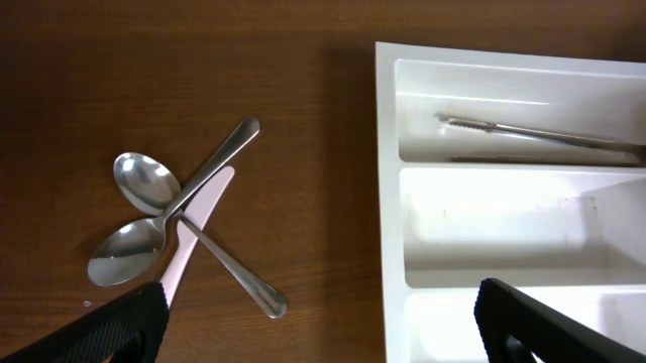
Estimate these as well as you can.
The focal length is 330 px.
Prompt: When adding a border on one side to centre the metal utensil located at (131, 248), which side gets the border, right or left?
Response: Left.

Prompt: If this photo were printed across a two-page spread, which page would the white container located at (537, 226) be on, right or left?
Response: Right.

